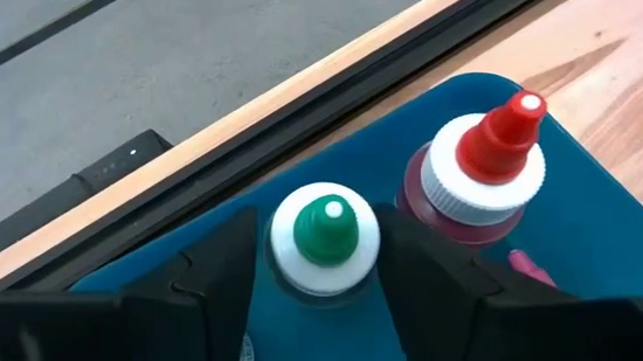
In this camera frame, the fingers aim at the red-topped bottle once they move up.
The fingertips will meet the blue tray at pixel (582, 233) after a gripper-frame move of 3.8 in to the right, 0.6 in down and 0.8 in forward.
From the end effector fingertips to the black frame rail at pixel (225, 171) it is 3.5 in.
